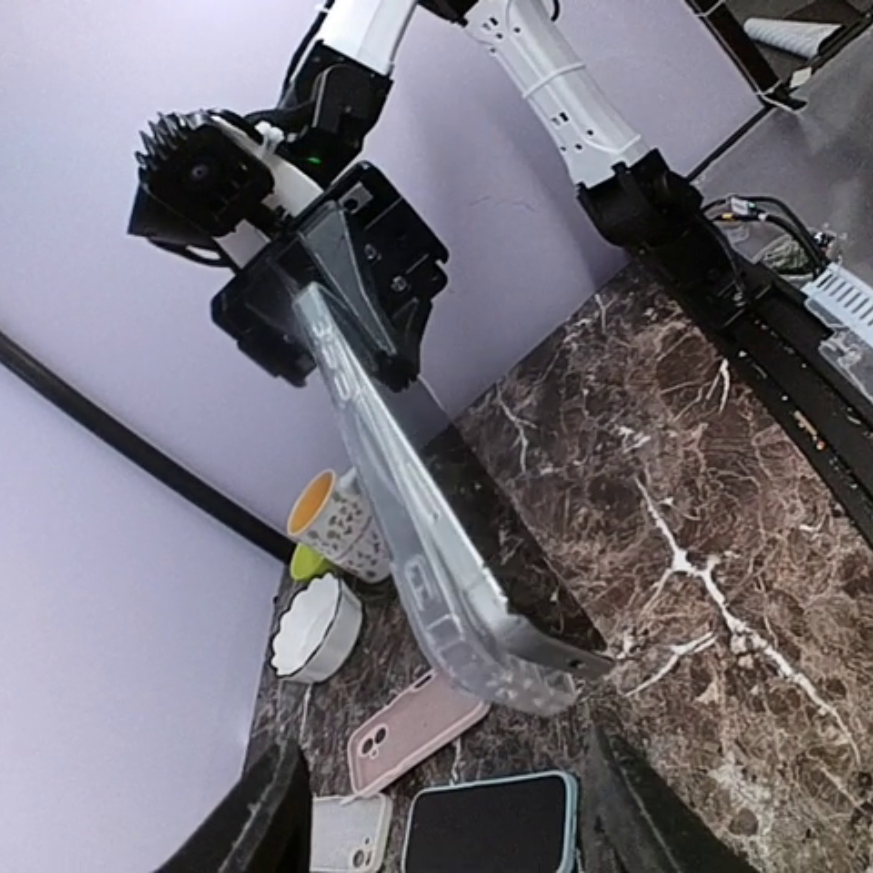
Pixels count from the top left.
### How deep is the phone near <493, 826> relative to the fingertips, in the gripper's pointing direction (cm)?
16.3 cm

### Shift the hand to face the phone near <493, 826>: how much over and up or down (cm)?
right by 3.7 cm, then down by 29.6 cm

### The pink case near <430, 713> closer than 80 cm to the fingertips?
yes

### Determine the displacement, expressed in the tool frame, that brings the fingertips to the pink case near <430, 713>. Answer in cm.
left by 0.7 cm, then down by 32.3 cm, then forward by 29.2 cm

